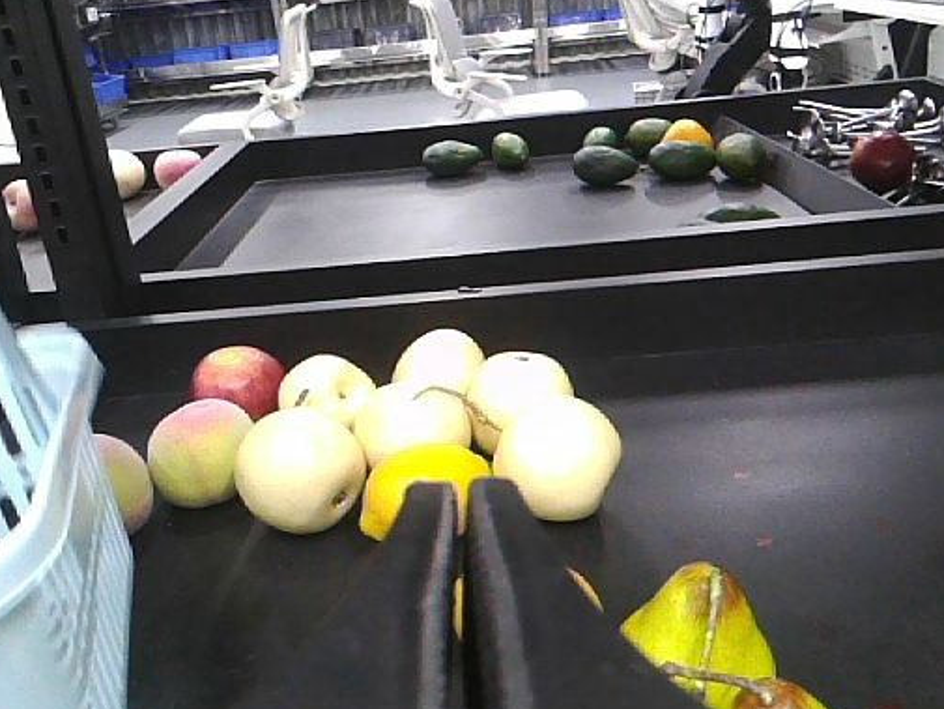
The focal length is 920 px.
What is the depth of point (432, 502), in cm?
10.9
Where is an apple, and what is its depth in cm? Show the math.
Position in the image: (301, 466)
Edges: (271, 525), (326, 415)
Apparent size = √((326 − 271)² + (525 − 415)²) = 123 px
True size ≈ 8.0 cm
Distance from the camera = focal length × true size / apparent size = 920 × 8.0 / 123 = 59.8 cm
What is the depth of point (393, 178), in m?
1.558
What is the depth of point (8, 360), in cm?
47.1
